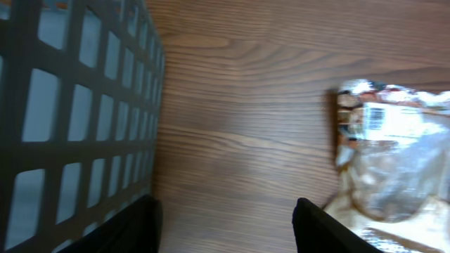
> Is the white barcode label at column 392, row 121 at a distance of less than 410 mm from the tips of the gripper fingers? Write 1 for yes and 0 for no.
1
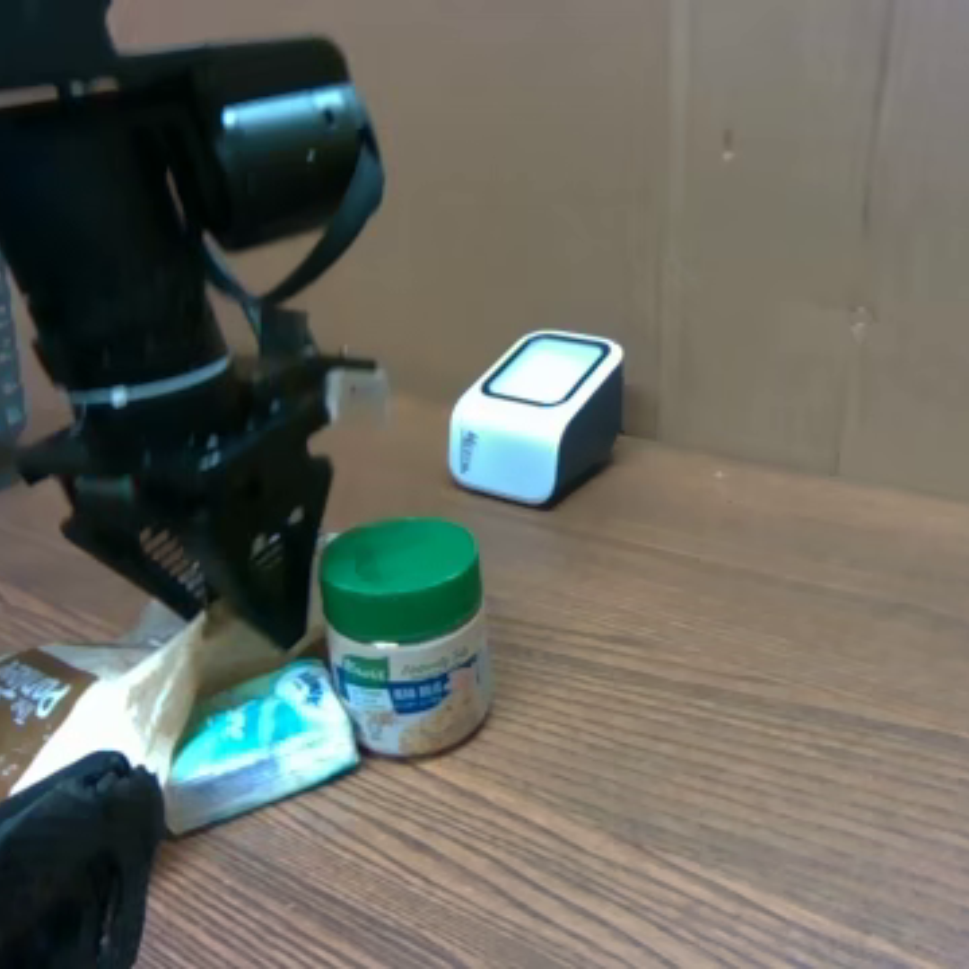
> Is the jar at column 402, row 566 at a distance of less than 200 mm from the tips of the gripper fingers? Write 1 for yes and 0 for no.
0
